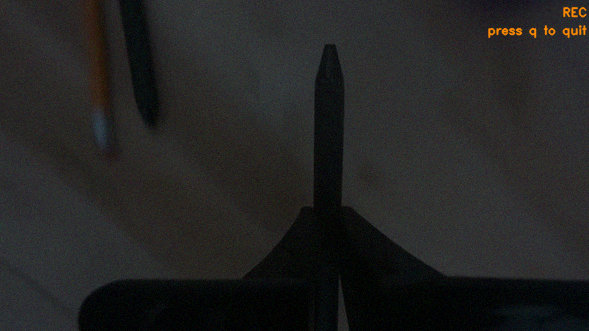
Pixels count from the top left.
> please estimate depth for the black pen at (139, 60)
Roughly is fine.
~133mm
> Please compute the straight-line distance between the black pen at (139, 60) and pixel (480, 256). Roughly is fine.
~202mm
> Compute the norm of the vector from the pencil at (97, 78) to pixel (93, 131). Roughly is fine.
~24mm
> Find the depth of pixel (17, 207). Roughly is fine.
~135mm
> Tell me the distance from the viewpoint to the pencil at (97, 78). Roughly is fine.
~134mm
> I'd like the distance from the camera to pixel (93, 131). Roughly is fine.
~137mm
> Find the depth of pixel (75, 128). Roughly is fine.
~136mm
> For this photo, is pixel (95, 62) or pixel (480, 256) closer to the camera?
Pixel (95, 62)
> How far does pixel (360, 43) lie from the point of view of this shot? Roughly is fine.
~151mm
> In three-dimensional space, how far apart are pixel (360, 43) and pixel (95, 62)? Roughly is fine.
~125mm
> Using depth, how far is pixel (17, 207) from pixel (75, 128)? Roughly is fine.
~44mm
